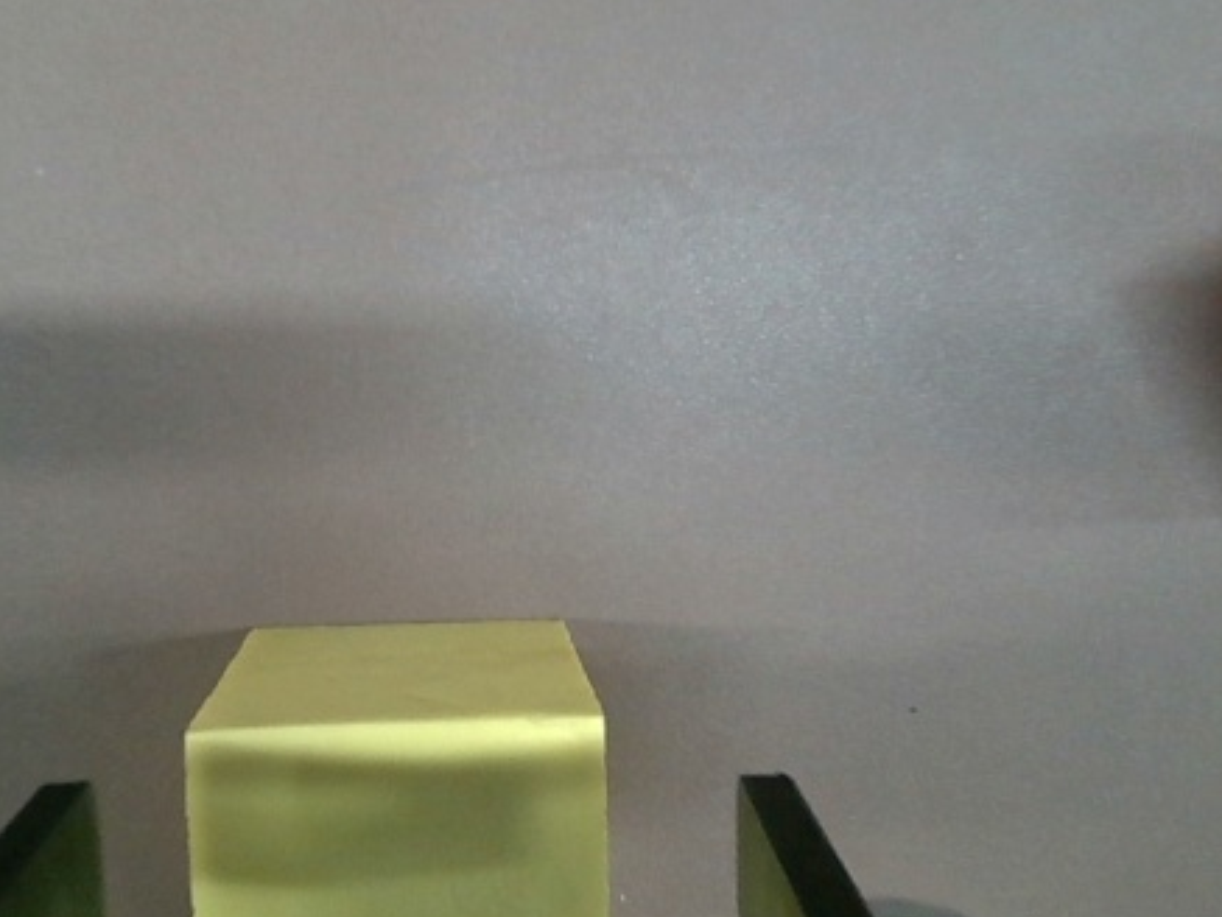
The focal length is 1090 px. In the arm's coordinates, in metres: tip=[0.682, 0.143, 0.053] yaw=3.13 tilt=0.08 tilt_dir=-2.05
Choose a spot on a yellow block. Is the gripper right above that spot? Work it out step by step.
Yellow block: pixel (398, 834)
Going straight down, the gripper lands at: (422, 792)
Error right in the picture ≈ -0.003 m
Error up in the picture ≈ 0.000 m
Picture right, in the arm's axes = (cos(yaw), sin(yaw)) = (cos(3.13), sin(3.13)) = (-1.000, 0.012)
Picture up, in the arm's axes = (-sin(yaw), cos(yaw)) = (-0.012, -1.000)
Move = error right · picture right + error up · picture up = -0.003 · (-1.000, 0.012) + 0.000 · (-0.012, -1.000) = (0.003, 0.000) m
Goal = tip + move = (0.682, 0.143) + (0.003, 0.000) = (0.685, 0.143) m
Length of the move = √(0.003² + 0.000²) = 0.003 m
Lined up (within 0.02 m)? 0.003 < 0.02, so yes
